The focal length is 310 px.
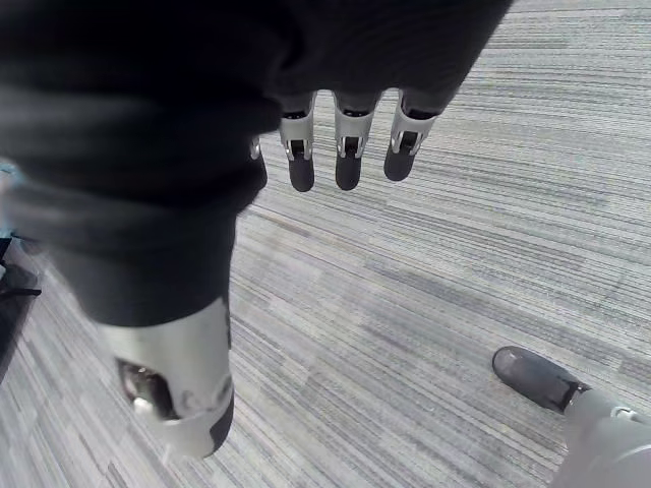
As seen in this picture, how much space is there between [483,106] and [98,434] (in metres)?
1.51

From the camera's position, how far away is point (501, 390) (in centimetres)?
50.6

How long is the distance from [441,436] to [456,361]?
0.420 feet

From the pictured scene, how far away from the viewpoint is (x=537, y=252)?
54.1cm

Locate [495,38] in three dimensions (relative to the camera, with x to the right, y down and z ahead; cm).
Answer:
(41.5, -50.1, 71.8)

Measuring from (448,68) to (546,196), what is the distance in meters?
0.64

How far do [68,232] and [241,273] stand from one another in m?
0.90

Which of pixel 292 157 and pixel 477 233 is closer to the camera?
pixel 292 157

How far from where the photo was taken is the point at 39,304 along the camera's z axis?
4.712ft

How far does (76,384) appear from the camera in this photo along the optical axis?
122.2 centimetres

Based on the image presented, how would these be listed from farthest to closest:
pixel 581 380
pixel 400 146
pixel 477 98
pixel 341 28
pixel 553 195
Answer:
1. pixel 477 98
2. pixel 553 195
3. pixel 581 380
4. pixel 400 146
5. pixel 341 28

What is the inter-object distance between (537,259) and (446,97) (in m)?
0.58

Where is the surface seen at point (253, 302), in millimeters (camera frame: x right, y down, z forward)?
(-176, 135, 859)

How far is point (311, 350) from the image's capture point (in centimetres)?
71.1

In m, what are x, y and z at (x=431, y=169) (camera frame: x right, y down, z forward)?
(0.257, -0.190, 0.694)

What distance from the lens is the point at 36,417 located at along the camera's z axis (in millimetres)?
1303

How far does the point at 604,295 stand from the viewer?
0.48m

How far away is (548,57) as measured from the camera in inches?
24.90

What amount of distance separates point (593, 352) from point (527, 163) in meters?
0.35

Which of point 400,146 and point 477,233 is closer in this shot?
point 400,146

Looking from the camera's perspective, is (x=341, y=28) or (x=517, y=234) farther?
(x=517, y=234)

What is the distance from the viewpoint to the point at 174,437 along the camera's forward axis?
0.08 m

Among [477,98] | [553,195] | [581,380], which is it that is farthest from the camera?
[477,98]
